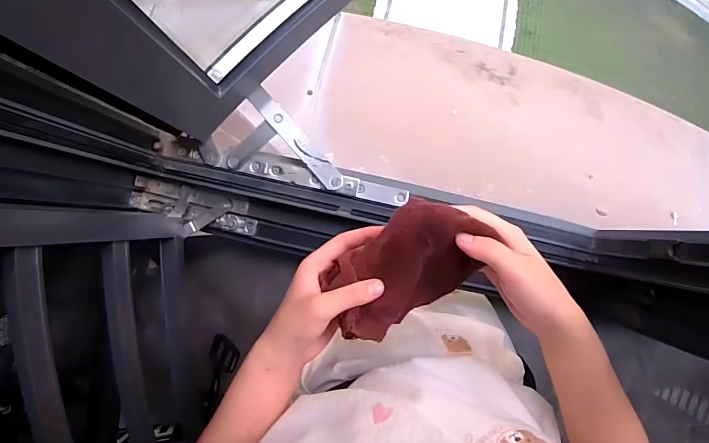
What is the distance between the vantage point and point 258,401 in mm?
323

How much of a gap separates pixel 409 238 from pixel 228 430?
0.722ft

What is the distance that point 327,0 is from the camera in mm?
402

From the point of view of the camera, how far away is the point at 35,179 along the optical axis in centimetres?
30.9

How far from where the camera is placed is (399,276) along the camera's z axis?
0.31 m

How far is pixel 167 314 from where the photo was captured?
44.9 cm

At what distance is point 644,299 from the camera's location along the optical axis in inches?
13.47

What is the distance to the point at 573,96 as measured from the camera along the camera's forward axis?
5.613 ft

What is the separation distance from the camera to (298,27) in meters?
0.40

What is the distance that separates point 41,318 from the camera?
218 millimetres

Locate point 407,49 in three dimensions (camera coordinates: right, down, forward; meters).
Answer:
(0.228, -0.744, 1.733)

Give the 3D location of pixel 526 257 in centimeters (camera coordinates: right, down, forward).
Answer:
(12.4, 2.6, 28.9)

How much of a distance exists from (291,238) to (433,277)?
213 mm

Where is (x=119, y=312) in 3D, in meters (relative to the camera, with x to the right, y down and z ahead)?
(-0.205, 0.079, 0.326)
